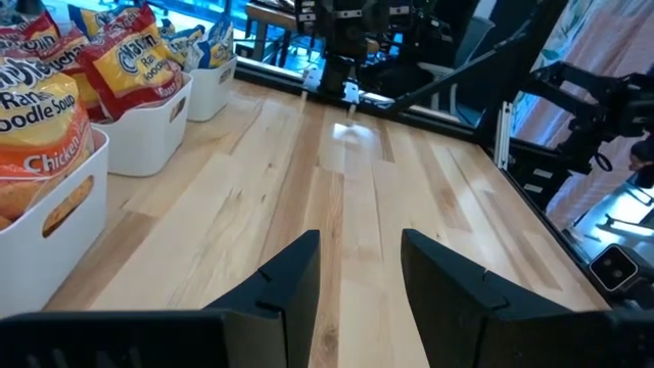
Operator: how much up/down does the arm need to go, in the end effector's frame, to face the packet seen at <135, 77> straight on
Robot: up 1.9 inches
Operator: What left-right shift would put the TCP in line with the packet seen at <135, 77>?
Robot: left 7.8 inches
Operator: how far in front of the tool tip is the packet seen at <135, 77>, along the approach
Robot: about 9.3 inches
